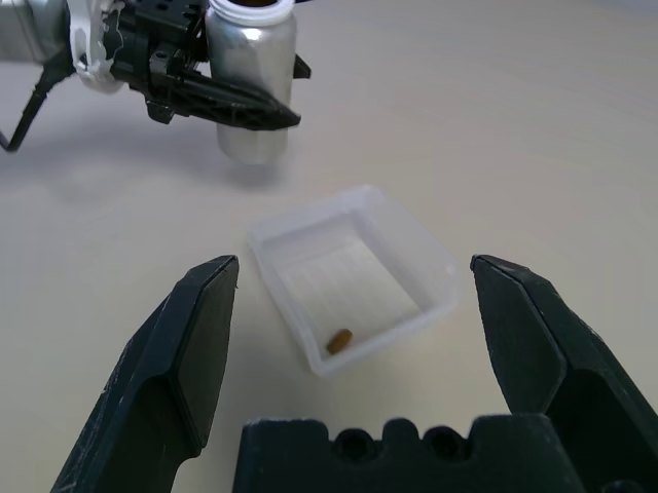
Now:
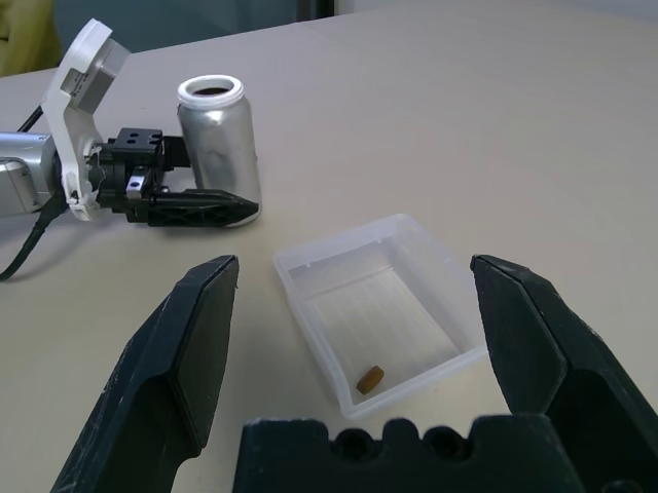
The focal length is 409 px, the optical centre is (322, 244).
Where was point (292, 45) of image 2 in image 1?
hidden
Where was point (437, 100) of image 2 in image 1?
[407, 76]
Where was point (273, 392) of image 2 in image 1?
[247, 356]
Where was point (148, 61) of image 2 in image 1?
hidden
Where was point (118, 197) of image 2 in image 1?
moved
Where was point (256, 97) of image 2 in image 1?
hidden
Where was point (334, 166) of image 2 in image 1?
[305, 143]
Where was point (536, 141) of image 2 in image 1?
[500, 115]
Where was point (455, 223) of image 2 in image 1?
[422, 194]
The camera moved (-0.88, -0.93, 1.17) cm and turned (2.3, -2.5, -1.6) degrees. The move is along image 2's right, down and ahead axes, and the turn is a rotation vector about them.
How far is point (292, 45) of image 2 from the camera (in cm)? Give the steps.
Match in image 1: hidden, so can't triangulate
Estimated depth: about 73.8 cm
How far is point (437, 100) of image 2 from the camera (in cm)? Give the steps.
Match in image 1: (407, 76)
Lens distortion: small
Corrected for the turn = (407, 76) rotated by (-2.3, 2.5, 1.6) degrees = (429, 96)
Disparity in x = 429 - 437 = -8 px, too small to triangulate
Estimated depth: about 54.5 cm
